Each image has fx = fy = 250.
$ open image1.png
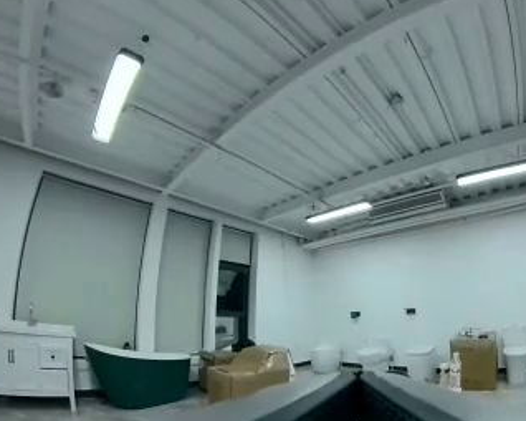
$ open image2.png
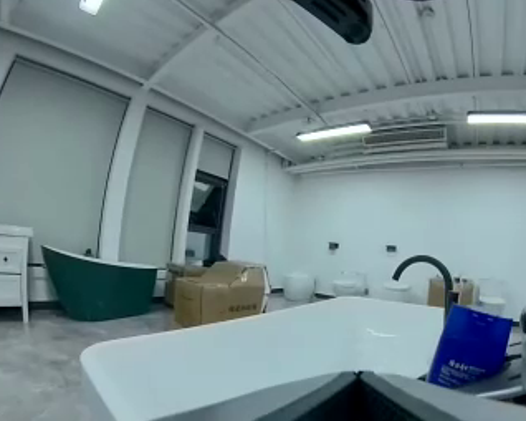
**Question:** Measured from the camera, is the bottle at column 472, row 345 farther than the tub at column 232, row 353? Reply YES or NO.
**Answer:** NO

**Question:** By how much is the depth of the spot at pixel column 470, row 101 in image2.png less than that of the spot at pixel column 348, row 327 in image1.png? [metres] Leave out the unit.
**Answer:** 1.92

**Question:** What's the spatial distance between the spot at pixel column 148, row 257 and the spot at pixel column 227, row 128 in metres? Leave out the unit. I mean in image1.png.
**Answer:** 2.17

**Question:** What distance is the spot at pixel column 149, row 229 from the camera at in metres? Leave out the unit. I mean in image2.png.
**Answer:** 3.58

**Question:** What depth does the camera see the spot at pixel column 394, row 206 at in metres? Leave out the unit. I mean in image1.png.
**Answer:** 3.45

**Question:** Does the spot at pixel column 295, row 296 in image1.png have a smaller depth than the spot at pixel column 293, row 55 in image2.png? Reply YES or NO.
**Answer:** NO

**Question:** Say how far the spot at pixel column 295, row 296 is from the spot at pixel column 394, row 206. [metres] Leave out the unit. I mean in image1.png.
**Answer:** 2.68

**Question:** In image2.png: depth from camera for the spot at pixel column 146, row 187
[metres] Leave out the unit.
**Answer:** 3.57

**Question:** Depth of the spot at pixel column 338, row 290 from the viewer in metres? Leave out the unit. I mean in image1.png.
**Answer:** 4.63

